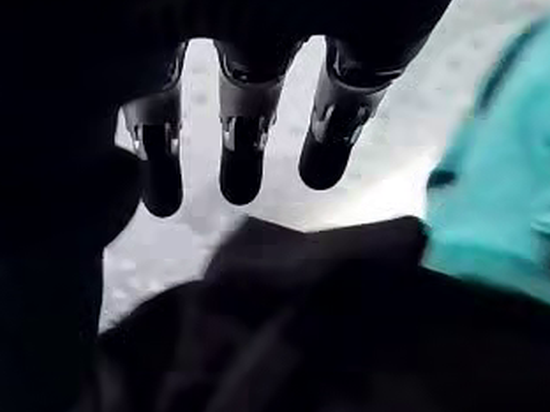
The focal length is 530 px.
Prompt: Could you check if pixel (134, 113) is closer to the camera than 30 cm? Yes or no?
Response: yes

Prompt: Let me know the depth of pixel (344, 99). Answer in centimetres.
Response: Pixel (344, 99) sits about 13.1 cm away.

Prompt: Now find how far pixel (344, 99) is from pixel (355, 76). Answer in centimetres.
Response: That's roughly 1.3 cm.

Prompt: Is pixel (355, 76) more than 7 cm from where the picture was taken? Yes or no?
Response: yes

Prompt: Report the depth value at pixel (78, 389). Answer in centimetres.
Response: About 6.5 cm from the camera.

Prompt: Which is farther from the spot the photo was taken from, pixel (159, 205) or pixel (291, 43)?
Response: It would be pixel (159, 205).

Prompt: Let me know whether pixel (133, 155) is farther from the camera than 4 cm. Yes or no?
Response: yes

